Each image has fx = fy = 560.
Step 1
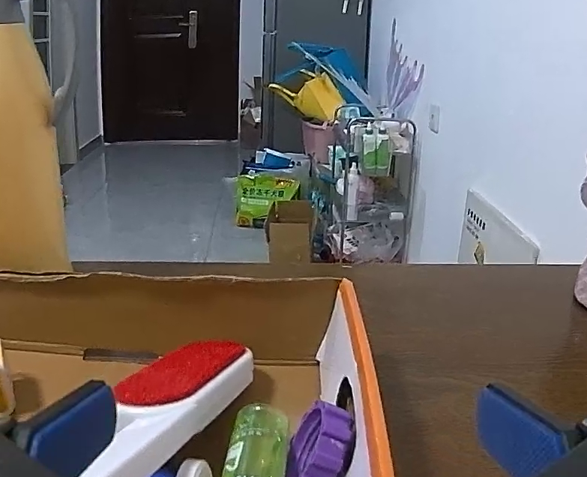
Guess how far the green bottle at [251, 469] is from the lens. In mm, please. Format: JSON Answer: {"estimate_mm": 254}
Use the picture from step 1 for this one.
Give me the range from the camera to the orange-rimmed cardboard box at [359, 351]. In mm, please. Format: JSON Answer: {"estimate_mm": 289}
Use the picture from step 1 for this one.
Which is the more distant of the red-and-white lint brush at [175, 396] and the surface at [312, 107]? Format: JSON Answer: {"estimate": "surface at [312, 107]"}
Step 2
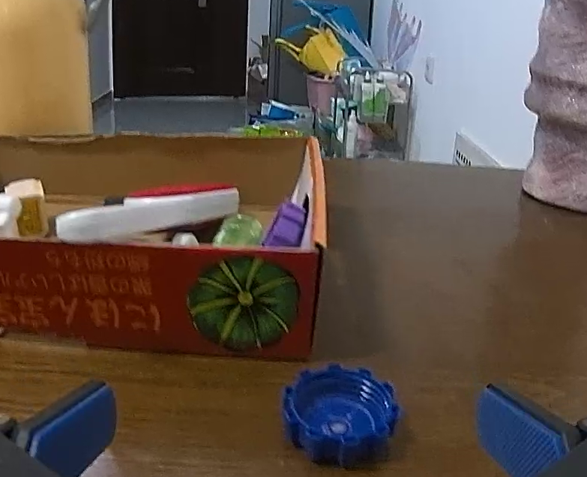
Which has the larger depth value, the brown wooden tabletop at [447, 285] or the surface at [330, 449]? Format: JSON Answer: {"estimate": "brown wooden tabletop at [447, 285]"}
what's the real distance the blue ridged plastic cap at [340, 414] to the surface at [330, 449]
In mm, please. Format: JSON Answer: {"estimate_mm": 24}
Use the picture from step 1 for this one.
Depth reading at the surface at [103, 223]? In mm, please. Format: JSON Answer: {"estimate_mm": 2908}
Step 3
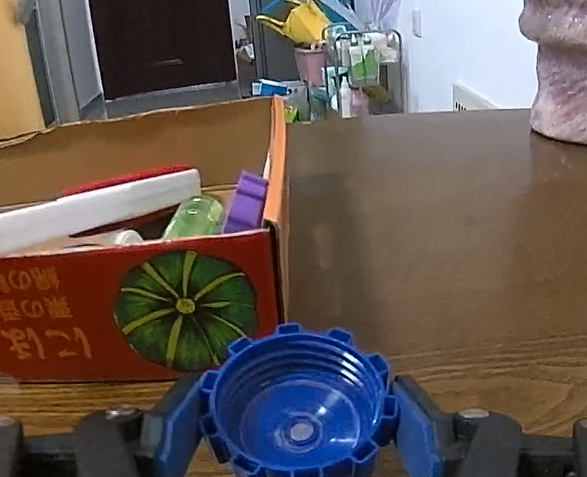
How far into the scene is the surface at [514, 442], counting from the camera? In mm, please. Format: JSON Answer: {"estimate_mm": 84}
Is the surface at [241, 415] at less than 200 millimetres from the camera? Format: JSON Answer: {"estimate": true}
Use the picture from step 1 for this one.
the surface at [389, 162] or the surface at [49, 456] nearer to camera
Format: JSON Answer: {"estimate": "surface at [49, 456]"}
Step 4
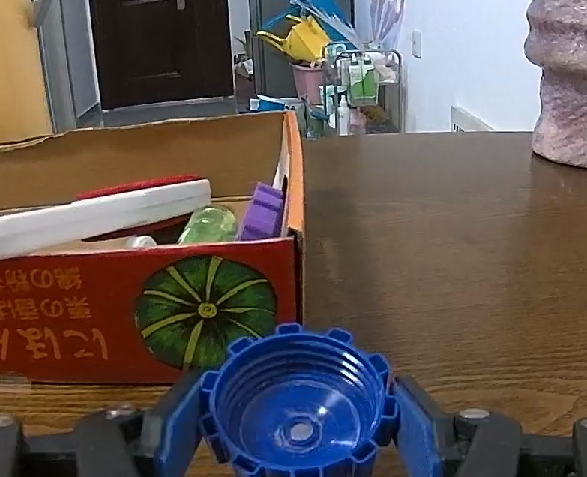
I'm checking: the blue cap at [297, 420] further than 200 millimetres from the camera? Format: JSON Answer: {"estimate": false}
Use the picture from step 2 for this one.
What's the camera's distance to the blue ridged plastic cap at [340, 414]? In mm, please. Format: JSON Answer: {"estimate_mm": 248}
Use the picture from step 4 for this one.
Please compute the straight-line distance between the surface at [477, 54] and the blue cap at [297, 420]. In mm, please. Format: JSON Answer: {"estimate_mm": 1327}
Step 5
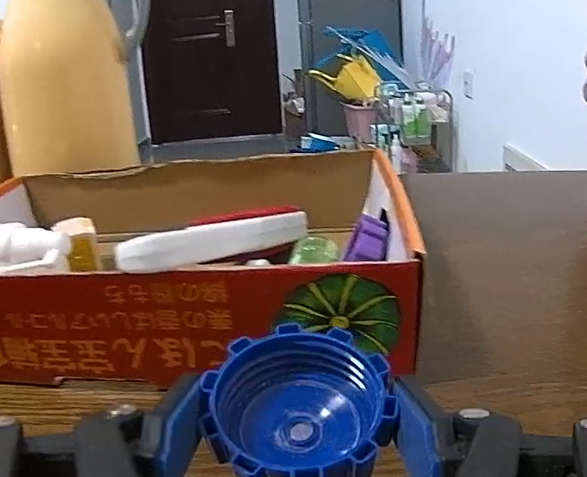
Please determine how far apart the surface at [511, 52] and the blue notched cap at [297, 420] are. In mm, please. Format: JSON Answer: {"estimate_mm": 1475}
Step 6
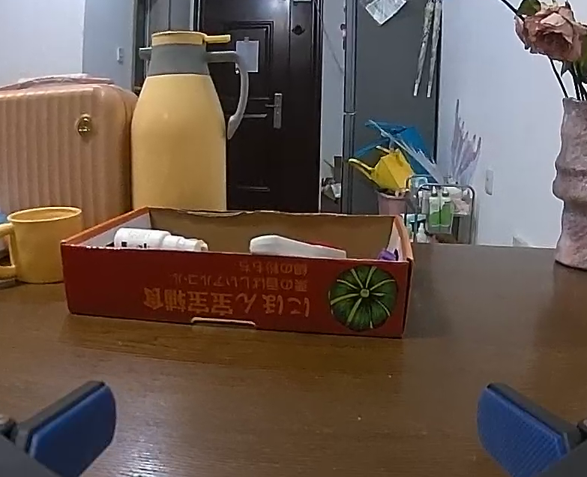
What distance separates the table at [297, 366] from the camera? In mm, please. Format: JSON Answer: {"estimate_mm": 421}
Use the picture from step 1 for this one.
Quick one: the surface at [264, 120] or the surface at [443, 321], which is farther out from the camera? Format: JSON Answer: {"estimate": "surface at [264, 120]"}
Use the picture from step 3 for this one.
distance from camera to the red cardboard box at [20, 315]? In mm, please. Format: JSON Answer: {"estimate_mm": 215}
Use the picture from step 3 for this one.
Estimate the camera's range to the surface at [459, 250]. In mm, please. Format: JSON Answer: {"estimate_mm": 317}
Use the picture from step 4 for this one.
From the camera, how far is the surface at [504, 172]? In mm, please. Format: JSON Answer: {"estimate_mm": 481}
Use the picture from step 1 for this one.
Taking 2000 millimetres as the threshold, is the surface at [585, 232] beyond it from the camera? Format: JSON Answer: {"estimate": false}
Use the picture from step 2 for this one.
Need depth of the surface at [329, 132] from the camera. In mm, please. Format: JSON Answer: {"estimate_mm": 2399}
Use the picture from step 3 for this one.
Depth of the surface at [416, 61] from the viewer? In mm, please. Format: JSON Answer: {"estimate_mm": 1784}
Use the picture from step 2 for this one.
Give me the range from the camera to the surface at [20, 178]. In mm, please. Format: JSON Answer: {"estimate_mm": 491}
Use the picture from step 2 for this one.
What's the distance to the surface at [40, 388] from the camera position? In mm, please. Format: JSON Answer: {"estimate_mm": 267}
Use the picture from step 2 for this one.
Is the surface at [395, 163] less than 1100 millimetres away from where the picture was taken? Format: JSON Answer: {"estimate": true}
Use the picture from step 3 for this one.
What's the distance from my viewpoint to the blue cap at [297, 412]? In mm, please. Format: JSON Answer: {"estimate_mm": 138}
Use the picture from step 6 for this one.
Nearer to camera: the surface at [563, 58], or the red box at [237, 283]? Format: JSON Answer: {"estimate": "red box at [237, 283]"}
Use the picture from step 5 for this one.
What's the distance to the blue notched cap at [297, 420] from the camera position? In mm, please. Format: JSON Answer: {"estimate_mm": 136}
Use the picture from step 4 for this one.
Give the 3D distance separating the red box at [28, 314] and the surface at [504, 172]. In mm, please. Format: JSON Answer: {"estimate_mm": 413}
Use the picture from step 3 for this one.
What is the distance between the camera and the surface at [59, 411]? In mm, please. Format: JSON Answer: {"estimate_mm": 220}
